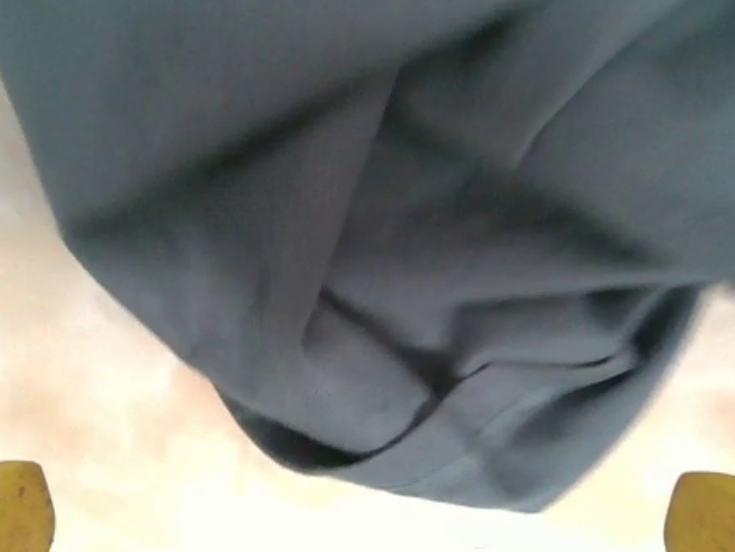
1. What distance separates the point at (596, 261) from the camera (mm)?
173 mm
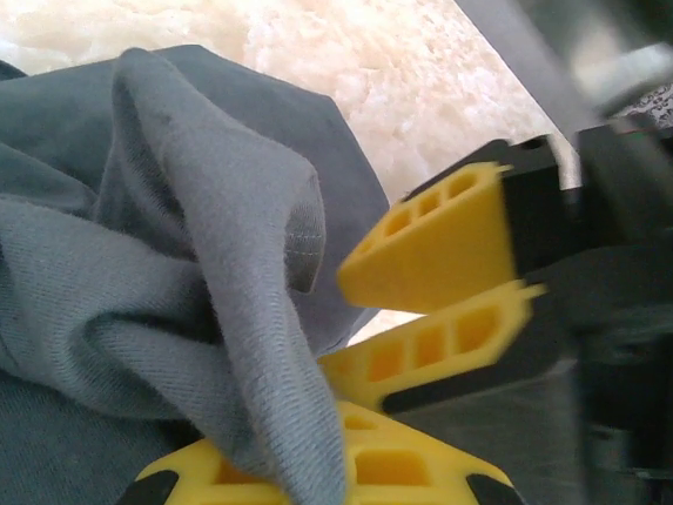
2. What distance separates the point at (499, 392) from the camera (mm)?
82 mm
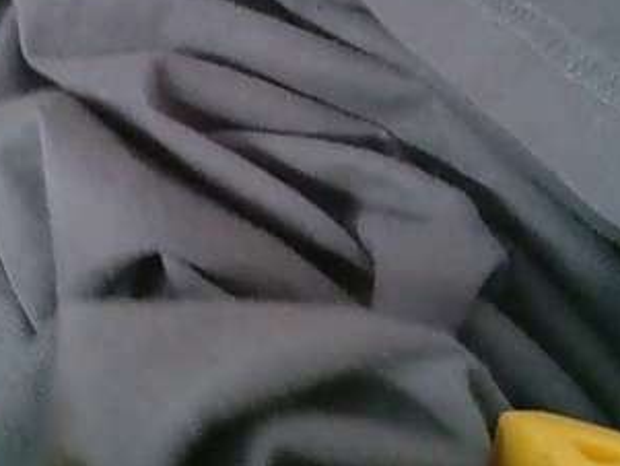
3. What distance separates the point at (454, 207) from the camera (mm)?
149 mm
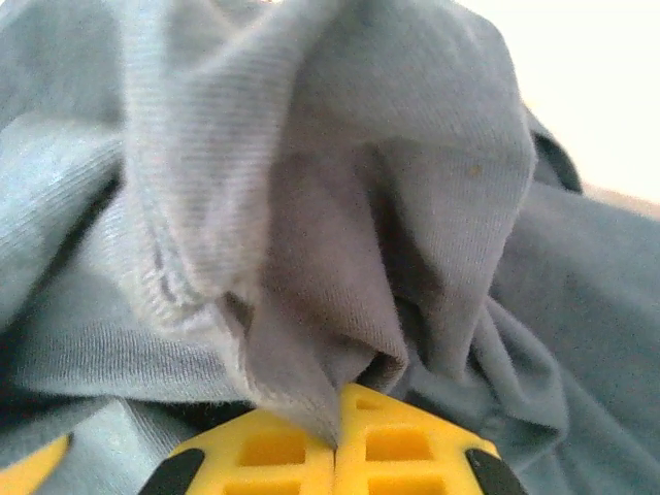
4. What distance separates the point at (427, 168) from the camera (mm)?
77 mm
